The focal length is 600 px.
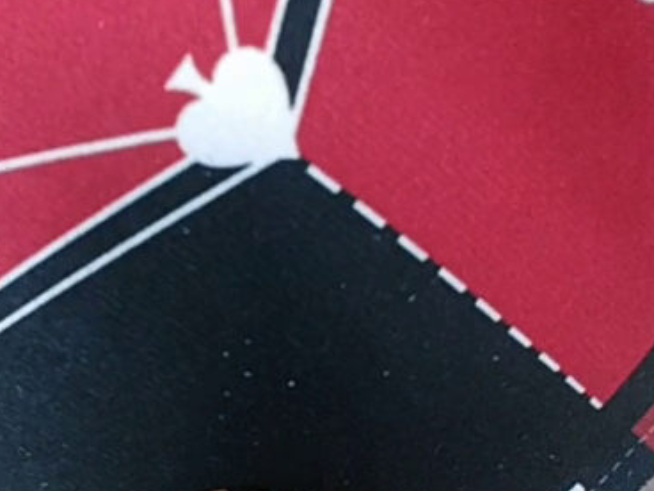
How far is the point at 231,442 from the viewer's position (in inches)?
3.40

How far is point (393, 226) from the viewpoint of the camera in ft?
0.261

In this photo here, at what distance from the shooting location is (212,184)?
2.93 inches

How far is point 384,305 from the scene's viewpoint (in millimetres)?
83

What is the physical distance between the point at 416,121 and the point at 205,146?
2.7cm

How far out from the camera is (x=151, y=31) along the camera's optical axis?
68mm

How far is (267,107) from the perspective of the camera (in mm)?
73

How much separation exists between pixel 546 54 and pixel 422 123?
2.0 cm

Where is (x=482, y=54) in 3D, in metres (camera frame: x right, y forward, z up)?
(0.020, 0.074, 0.025)

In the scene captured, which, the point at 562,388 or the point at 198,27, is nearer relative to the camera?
the point at 198,27

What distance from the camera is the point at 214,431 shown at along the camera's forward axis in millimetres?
85

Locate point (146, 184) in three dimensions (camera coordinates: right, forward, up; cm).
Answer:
(-2.2, 7.3, 0.8)

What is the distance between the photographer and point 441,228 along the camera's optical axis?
0.264 feet

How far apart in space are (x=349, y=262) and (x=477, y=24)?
35mm

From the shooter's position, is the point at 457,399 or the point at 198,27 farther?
the point at 457,399

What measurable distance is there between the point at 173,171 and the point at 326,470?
0.051 meters

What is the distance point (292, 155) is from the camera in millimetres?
75

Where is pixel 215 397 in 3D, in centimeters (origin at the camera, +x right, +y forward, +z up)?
(-1.6, 8.4, -2.2)
